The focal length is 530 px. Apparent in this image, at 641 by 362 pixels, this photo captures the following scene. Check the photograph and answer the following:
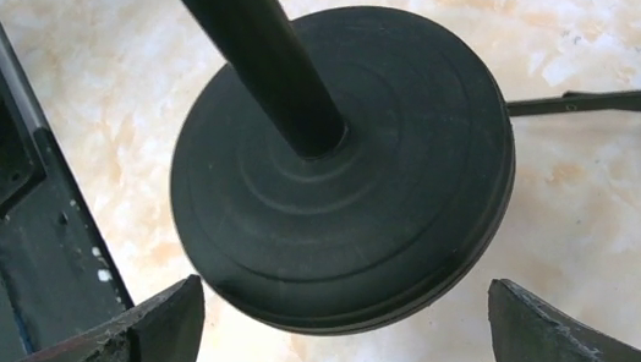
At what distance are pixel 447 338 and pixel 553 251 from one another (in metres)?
0.059

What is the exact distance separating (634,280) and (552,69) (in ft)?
0.361

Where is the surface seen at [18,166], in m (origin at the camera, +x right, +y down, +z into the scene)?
(-0.201, -0.009, 0.369)

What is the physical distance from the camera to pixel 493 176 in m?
0.135

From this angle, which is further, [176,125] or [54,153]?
[54,153]

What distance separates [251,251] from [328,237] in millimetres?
23

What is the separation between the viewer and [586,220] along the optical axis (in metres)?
0.218

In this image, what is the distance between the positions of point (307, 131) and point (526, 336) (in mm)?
73

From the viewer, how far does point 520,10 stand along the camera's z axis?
277mm

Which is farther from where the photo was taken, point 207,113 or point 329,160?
point 207,113

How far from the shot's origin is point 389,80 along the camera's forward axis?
0.155 metres

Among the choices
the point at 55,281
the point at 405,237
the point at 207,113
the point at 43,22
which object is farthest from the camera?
the point at 43,22

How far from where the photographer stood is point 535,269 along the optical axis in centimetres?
21.8

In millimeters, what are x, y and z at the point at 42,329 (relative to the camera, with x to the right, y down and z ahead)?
(-159, 85, 308)

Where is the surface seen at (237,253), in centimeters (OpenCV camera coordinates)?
(-2.3, 2.0, 14.8)

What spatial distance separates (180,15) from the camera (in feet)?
1.267

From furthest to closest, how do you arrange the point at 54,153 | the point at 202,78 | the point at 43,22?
1. the point at 43,22
2. the point at 54,153
3. the point at 202,78

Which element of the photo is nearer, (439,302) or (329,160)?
(329,160)

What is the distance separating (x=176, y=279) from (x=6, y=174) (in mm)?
165

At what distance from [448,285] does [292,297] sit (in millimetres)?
41

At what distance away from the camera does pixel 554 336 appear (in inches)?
3.82

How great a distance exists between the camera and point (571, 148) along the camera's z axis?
234mm

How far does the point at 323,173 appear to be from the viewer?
14.8 cm
